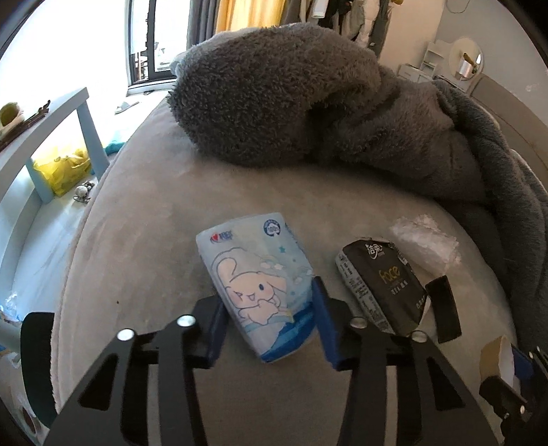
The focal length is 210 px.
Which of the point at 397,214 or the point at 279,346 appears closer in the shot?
the point at 279,346

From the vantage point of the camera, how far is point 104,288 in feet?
0.301

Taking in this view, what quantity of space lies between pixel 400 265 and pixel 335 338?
9.7 cm

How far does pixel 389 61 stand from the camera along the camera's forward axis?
1.434m

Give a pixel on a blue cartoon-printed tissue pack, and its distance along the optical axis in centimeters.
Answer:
(259, 281), 9.6 centimeters

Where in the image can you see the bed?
(152, 212)

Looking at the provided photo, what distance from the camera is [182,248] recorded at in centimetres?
11.8

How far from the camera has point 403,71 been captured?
4.735 feet

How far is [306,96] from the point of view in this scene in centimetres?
12.5

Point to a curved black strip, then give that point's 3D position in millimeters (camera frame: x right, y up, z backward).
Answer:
(444, 309), at (136, -68, -119)

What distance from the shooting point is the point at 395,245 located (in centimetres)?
14.8

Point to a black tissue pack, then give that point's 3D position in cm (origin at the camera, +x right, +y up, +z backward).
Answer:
[381, 285], at (6.5, -3.7, -11.4)

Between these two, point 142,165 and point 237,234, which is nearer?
point 237,234

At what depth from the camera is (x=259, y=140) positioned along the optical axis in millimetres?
154

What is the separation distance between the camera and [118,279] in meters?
0.096

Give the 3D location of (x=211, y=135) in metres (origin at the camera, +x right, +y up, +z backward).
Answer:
(-0.048, 0.068, -0.152)

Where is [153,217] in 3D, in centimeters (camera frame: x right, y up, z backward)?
(-8.1, 0.4, -12.8)

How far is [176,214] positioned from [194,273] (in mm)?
46

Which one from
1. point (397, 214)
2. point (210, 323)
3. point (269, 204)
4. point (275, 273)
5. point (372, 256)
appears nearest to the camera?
point (210, 323)

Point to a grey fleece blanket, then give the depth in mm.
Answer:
(273,97), 123 mm

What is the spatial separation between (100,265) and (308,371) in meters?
0.137

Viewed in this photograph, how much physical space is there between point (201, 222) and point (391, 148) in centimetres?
16.0
